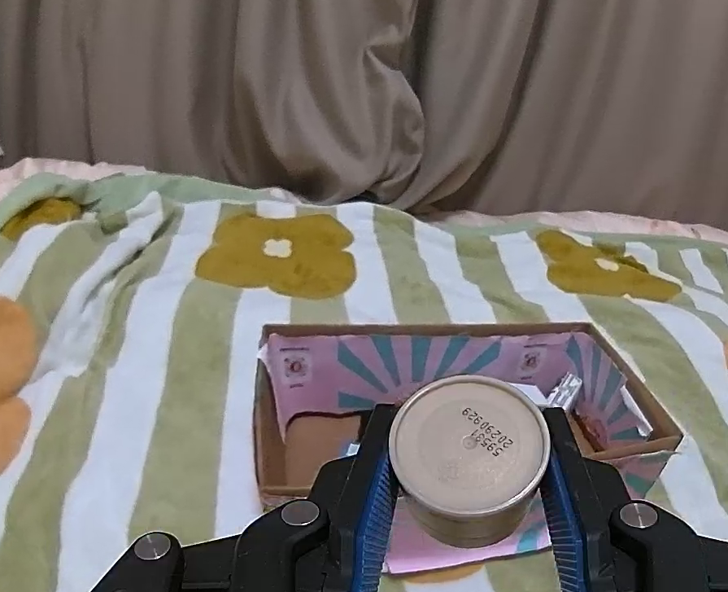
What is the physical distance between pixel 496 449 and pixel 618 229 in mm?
1049

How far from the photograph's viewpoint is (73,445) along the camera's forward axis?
410mm

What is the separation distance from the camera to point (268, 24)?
0.86m

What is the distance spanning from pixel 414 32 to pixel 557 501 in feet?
3.26

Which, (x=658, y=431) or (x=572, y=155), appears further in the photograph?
(x=572, y=155)

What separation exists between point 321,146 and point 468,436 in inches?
35.84

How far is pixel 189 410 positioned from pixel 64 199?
0.48 meters

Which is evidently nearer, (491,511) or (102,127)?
(491,511)

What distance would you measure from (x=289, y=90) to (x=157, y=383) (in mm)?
662

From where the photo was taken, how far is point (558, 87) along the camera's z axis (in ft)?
3.23

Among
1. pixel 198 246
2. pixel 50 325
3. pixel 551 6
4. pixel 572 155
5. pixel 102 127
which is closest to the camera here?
pixel 50 325

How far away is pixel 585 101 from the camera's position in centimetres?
101.1

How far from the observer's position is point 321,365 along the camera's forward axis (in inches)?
17.38

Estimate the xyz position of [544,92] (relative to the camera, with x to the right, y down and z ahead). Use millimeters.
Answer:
(379, -450, 982)

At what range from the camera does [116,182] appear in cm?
84.5

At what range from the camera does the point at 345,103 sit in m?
0.92

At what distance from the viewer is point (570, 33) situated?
0.92 metres

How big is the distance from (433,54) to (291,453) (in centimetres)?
80.1

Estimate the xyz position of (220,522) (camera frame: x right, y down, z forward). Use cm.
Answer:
(-12.1, 17.5, 35.7)

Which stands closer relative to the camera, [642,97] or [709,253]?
[709,253]

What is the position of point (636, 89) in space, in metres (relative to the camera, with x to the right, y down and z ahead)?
(0.614, -0.492, 0.972)

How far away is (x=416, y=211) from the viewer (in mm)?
1036

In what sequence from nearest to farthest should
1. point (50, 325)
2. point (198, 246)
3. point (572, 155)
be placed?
point (50, 325) → point (198, 246) → point (572, 155)
